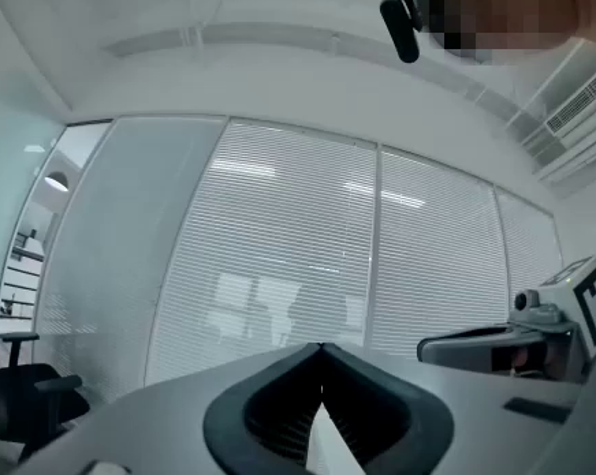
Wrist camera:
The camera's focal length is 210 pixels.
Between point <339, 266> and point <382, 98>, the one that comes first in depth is point <339, 266>.
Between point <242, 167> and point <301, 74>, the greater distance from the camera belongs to point <301, 74>.
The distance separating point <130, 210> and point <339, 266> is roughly 1.32 m.
